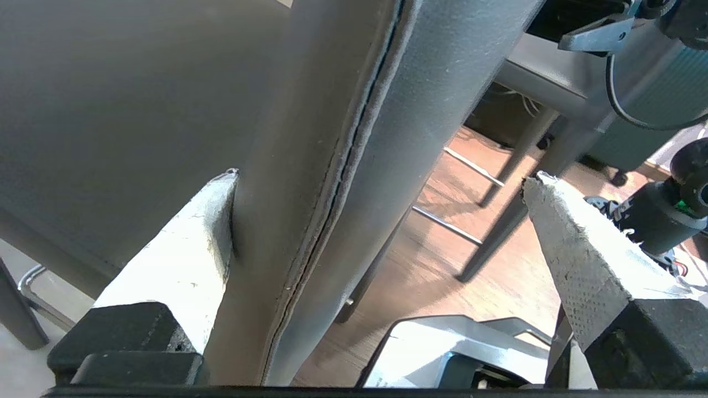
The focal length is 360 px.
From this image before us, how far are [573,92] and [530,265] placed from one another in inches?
29.69

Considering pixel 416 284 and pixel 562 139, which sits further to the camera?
pixel 416 284

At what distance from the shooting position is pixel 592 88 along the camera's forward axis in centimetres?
59.9

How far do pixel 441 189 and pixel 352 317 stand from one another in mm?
668

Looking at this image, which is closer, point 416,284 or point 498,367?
point 498,367

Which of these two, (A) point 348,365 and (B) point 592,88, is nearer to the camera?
(B) point 592,88

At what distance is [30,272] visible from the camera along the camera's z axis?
73.0 cm

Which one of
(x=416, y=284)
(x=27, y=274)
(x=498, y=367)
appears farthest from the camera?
(x=416, y=284)

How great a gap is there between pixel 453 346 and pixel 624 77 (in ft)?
1.704

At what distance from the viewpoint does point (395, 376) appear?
0.555m

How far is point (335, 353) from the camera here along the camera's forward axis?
811 millimetres

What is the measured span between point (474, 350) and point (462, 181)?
0.929 meters

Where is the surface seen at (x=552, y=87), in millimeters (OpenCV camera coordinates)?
(341, -198, 613)

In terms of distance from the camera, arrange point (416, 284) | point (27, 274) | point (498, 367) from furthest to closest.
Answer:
point (416, 284) → point (27, 274) → point (498, 367)

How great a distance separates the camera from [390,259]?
105.5 centimetres

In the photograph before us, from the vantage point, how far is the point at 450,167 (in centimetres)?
147.9

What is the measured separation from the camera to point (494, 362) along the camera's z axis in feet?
1.952

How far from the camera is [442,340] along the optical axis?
1.984 feet

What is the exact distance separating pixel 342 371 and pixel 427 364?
281mm

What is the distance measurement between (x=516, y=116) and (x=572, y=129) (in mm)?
922

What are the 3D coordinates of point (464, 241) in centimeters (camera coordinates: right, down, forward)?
(36.8, 13.2, 120.2)

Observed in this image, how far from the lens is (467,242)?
3.938ft

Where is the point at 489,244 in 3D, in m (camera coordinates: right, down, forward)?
(0.341, 0.106, 0.907)
